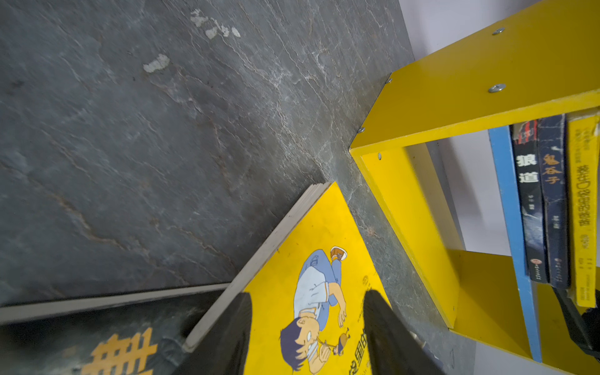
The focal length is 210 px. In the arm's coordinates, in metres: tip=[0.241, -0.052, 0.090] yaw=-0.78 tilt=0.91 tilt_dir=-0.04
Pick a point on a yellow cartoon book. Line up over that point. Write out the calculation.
Yellow cartoon book: at (307, 277)
Going straight down, the gripper lands at: (234, 274)
Error right in the picture ≈ 0.054 m
Error up in the picture ≈ -0.011 m
Picture right, in the arm's axes = (cos(yaw), sin(yaw)) = (cos(-0.78), sin(-0.78)) = (0.711, -0.703)
Picture up, in the arm's axes = (-sin(yaw), cos(yaw)) = (0.703, 0.711)
Move = error right * picture right + error up * picture up = 0.054 * (0.711, -0.703) + (-0.011) * (0.703, 0.711) = (0.031, -0.046) m
Goal = tip + move = (0.241, -0.052) + (0.031, -0.046) = (0.272, -0.098) m
Distance to move = sqrt(0.031^2 + (-0.046)^2) = 0.055 m
Lined up to begin with (within 0.02 m)? 0.055 >= 0.02, so no
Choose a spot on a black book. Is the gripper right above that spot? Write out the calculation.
Black book: at (526, 129)
Going straight down, the gripper lands at: (234, 274)
Error right in the picture ≈ 0.160 m
Error up in the picture ≈ 0.095 m
Picture right, in the arm's axes = (cos(yaw), sin(yaw)) = (cos(-0.78), sin(-0.78)) = (0.711, -0.703)
Picture up, in the arm's axes = (-sin(yaw), cos(yaw)) = (0.703, 0.711)
Move = error right * picture right + error up * picture up = 0.160 * (0.711, -0.703) + 0.095 * (0.703, 0.711) = (0.181, -0.045) m
Goal = tip + move = (0.241, -0.052) + (0.181, -0.045) = (0.422, -0.097) m
Distance to move = sqrt(0.181^2 + (-0.045)^2) = 0.187 m
Lined up (within 0.02 m)? 0.187 >= 0.02, so no
